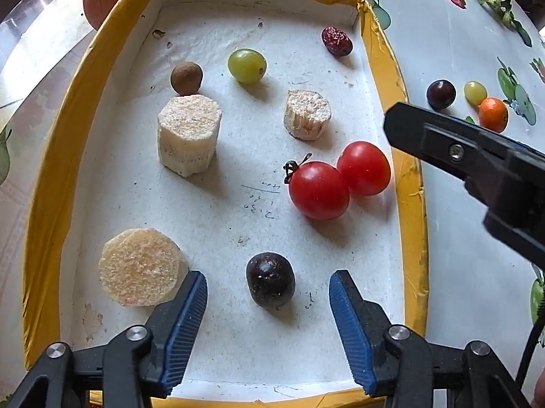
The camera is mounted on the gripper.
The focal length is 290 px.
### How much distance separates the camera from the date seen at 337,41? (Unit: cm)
19.6 cm

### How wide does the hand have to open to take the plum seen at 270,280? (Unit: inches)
0.9 in

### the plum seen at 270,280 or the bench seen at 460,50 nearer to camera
the plum

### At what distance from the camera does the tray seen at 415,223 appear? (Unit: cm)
14.0 cm

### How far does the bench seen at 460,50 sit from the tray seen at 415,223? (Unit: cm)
26.0 cm

